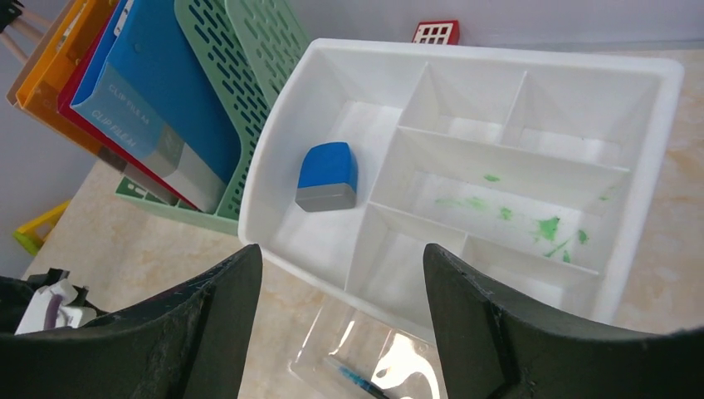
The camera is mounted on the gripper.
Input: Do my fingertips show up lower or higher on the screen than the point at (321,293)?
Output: higher
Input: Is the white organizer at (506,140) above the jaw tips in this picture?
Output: yes
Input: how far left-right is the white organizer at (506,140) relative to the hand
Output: right: 9.6 centimetres
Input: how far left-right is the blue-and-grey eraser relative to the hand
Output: left: 1.5 centimetres
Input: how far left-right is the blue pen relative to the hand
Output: right: 0.5 centimetres
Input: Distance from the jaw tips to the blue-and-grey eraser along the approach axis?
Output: 9.6 centimetres
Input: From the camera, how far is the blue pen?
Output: 41.7 centimetres
